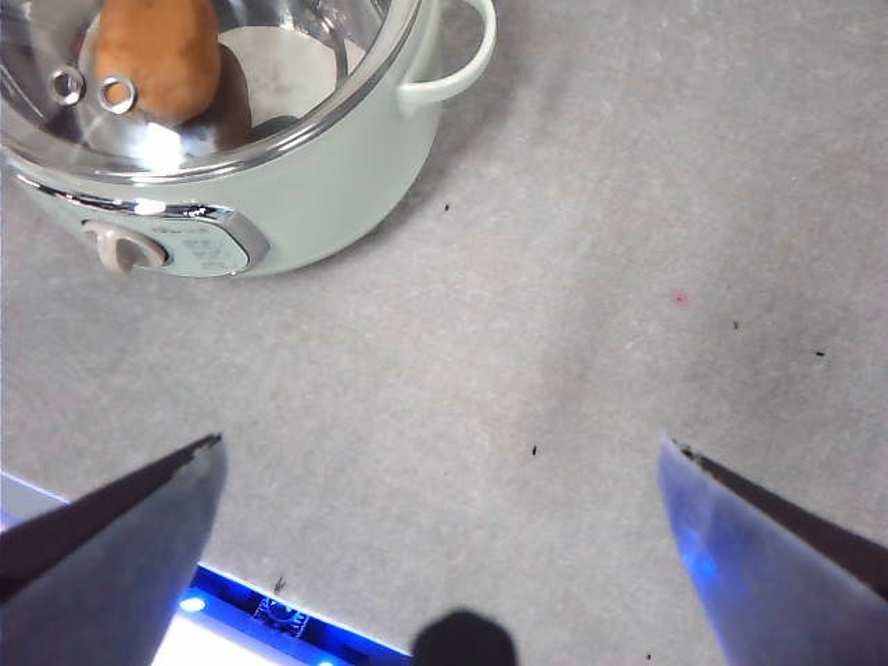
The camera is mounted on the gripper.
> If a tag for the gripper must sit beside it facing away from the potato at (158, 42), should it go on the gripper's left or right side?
Right
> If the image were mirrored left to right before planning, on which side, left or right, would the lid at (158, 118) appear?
Right
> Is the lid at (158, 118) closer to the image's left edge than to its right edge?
Yes
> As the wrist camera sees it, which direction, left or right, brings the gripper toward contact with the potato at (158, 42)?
Left
